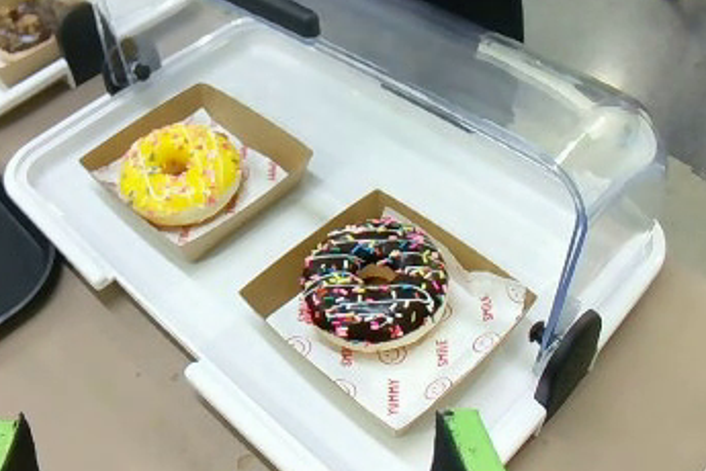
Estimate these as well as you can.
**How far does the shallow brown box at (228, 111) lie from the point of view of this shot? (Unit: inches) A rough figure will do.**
Roughly 24 in.

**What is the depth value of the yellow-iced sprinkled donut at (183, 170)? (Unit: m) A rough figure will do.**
Roughly 0.58 m.

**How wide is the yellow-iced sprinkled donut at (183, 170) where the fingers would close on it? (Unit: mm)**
Roughly 91 mm.

